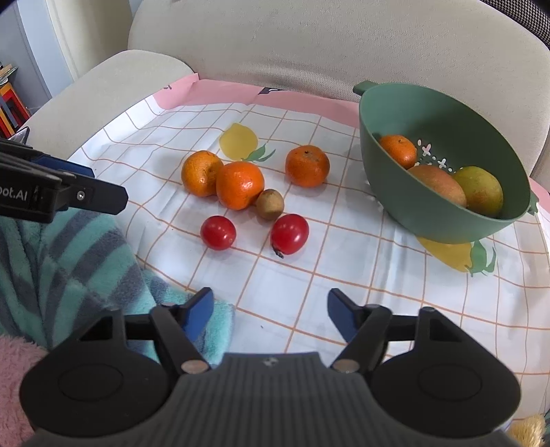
what's the camera-frame offset from the small brown kiwi-like fruit at column 270, row 204 to the green colander at column 451, row 137 (left/right, up/down, forward/back)?
=> right 0.232 metres, then up 0.097 metres, then forward 0.031 metres
Considering only width, is the small brown kiwi-like fruit at column 270, row 204 narrow enough to pass between fingers opened to 0.01 metres? (Y/N)
=> N
